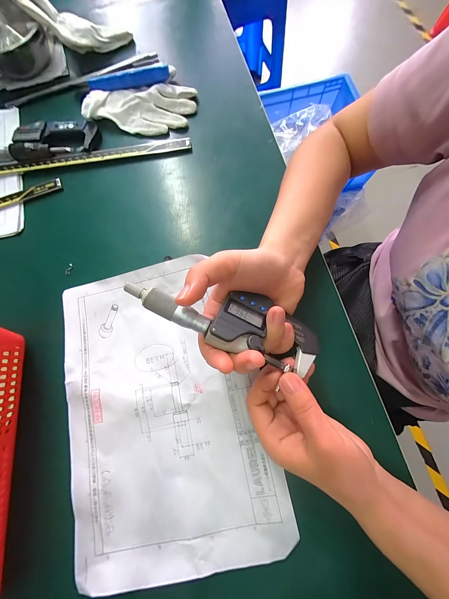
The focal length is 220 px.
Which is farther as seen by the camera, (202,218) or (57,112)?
(57,112)

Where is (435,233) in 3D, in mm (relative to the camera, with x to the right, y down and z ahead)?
(182, -57, 191)

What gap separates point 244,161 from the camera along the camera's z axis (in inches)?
12.04

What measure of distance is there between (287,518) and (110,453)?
0.600 feet

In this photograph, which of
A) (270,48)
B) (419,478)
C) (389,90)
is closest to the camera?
(389,90)

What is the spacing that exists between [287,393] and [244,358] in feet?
0.146

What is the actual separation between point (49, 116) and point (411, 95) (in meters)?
0.461

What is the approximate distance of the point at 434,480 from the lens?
2.573ft

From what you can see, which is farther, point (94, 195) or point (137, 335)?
point (94, 195)

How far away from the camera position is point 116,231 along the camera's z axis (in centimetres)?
28.9

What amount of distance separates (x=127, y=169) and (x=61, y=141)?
9.7 centimetres

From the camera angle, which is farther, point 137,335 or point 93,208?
point 93,208

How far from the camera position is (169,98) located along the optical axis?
1.032 ft

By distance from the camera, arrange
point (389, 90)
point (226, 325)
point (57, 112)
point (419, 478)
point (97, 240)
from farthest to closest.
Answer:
point (419, 478) → point (57, 112) → point (97, 240) → point (389, 90) → point (226, 325)

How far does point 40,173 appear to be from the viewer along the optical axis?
11.86 inches

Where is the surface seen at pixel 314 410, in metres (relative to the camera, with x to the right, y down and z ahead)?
(0.065, 0.080, 0.160)

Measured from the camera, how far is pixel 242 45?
120.8 cm

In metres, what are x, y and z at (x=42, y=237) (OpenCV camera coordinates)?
(-0.237, -0.080, 0.289)

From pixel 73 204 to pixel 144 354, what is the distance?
223 millimetres

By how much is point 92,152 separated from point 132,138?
5.9 centimetres

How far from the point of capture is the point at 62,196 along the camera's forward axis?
29.7 cm

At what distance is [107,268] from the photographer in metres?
0.283

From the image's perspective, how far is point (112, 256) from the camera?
28.6cm
